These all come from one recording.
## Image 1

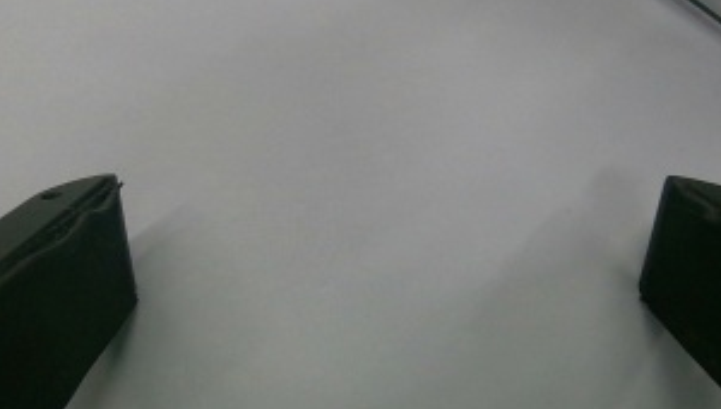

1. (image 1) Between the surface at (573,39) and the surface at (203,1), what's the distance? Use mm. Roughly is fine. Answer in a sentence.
The estimated distance from the surface at (203,1) to the surface at (573,39) is 86mm.
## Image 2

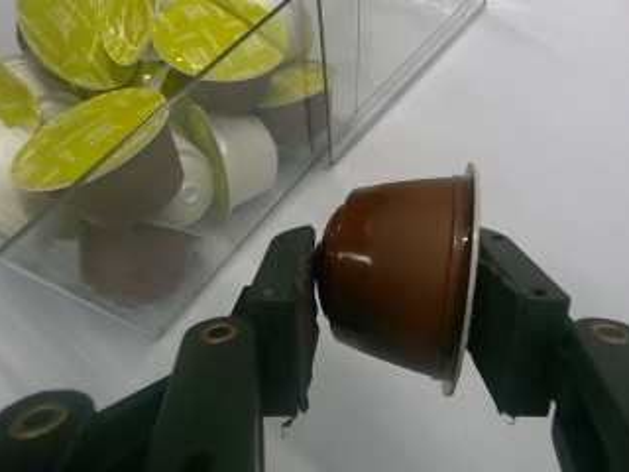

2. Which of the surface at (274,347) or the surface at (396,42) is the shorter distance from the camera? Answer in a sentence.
The nearer to the camera, of the surface at (274,347) and the surface at (396,42), is the surface at (274,347).
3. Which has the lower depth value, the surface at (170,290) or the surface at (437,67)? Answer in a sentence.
Out of the surface at (170,290) and the surface at (437,67), closest to the camera is the surface at (170,290).
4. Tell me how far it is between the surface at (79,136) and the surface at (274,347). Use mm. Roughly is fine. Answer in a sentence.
The surface at (274,347) lies at a distance from the surface at (79,136) of about 112mm.
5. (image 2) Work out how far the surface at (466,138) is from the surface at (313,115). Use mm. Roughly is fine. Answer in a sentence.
The distance from the surface at (466,138) to the surface at (313,115) is 96mm.
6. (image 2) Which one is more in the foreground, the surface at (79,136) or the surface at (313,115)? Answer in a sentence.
Of the surface at (79,136) and the surface at (313,115), the lower depth value goes to the surface at (79,136).
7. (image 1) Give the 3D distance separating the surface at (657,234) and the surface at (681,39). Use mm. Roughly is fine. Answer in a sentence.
The surface at (657,234) and the surface at (681,39) are 62mm apart.
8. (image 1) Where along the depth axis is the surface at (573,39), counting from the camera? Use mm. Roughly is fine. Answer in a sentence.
Looking through the camera, the surface at (573,39) is about 119mm away.
